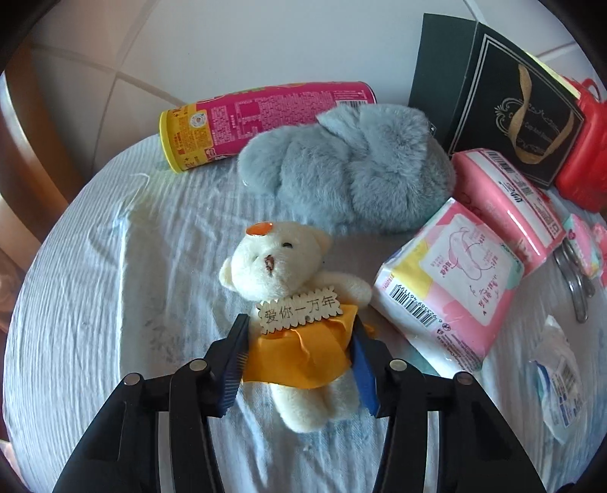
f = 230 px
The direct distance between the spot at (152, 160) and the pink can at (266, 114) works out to sixteen centimetres.
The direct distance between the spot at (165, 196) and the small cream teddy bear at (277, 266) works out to sixteen centimetres.
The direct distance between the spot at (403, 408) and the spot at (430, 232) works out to nine centimetres.
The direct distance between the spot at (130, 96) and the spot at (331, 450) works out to forty-five centimetres.
